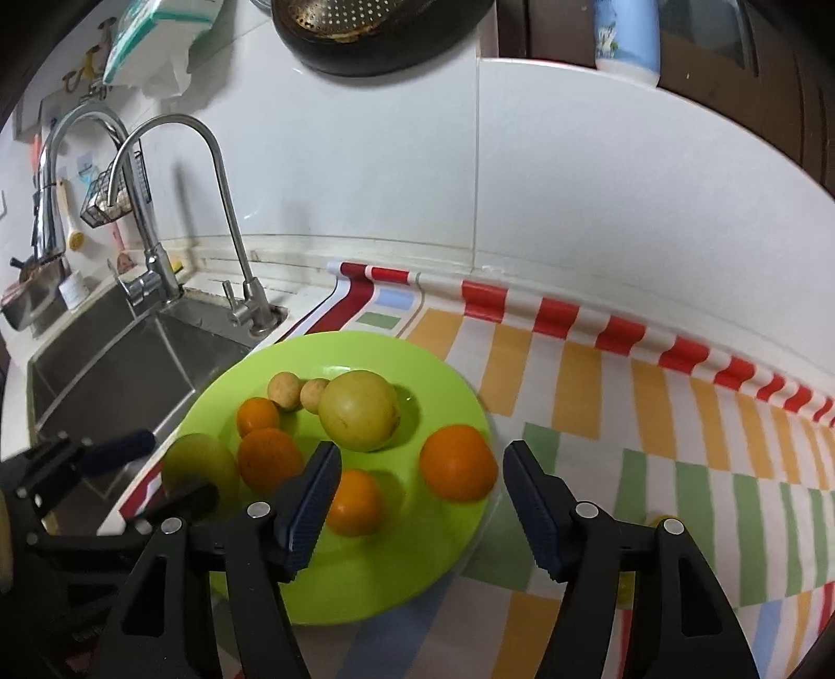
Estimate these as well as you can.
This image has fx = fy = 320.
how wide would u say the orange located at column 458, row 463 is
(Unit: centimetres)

approximately 3.8 centimetres

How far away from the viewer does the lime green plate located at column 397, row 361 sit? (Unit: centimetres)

approximately 24.7 centimetres

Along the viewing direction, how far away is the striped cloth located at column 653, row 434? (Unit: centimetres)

approximately 19.8 centimetres

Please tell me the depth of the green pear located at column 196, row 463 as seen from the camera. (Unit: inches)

approximately 5.2 inches

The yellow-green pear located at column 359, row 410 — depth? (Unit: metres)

approximately 0.175 metres

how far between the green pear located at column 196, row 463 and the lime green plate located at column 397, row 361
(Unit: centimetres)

approximately 16.1 centimetres

